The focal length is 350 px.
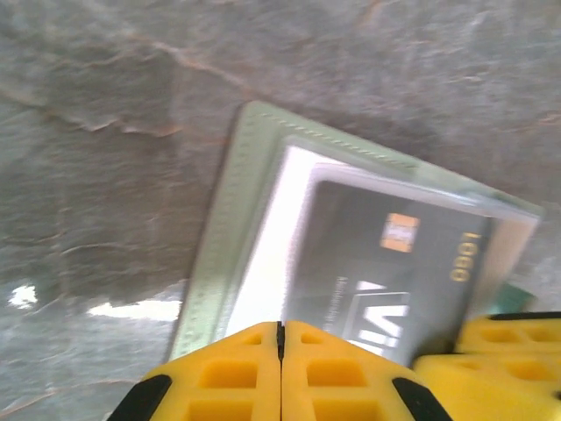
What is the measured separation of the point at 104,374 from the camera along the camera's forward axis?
0.343 ft

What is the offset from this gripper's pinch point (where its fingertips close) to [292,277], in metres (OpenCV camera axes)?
(0.004, -0.013, 0.021)

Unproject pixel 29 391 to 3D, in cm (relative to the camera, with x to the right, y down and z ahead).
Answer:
(-7.0, 5.1, 9.7)

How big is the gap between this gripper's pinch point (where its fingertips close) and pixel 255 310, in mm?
23

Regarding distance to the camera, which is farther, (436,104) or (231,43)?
(436,104)

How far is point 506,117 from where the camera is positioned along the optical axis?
0.472ft

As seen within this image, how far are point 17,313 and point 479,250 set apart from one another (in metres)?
0.132

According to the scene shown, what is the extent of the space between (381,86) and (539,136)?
0.318ft

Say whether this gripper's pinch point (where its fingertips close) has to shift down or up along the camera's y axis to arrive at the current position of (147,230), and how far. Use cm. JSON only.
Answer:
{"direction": "up", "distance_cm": 2.9}

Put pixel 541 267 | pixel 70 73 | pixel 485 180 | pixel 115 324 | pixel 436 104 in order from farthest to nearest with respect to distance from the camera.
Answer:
pixel 541 267
pixel 485 180
pixel 436 104
pixel 115 324
pixel 70 73

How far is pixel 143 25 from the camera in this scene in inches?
3.20

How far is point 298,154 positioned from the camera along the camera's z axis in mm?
108

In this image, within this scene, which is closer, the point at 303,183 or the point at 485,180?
the point at 303,183

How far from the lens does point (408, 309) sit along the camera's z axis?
106mm

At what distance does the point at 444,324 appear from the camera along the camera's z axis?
4.23 inches

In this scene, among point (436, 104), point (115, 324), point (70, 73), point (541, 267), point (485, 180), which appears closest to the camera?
point (70, 73)

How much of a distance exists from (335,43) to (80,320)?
10.9cm

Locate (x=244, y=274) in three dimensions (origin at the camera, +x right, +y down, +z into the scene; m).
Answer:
(-0.010, 0.020, 0.113)

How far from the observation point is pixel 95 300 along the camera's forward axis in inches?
3.80

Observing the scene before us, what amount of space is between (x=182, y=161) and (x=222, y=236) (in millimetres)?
26

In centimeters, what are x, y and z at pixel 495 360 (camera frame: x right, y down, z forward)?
(6.4, 4.3, 9.9)

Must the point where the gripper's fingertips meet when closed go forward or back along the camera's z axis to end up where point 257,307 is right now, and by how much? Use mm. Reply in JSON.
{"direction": "forward", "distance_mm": 22}

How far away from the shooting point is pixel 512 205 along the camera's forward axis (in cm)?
16.1

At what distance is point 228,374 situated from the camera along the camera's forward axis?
0.072m

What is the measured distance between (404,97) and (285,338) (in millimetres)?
90

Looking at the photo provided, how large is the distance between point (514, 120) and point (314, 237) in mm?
108

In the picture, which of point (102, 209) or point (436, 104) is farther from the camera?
point (436, 104)
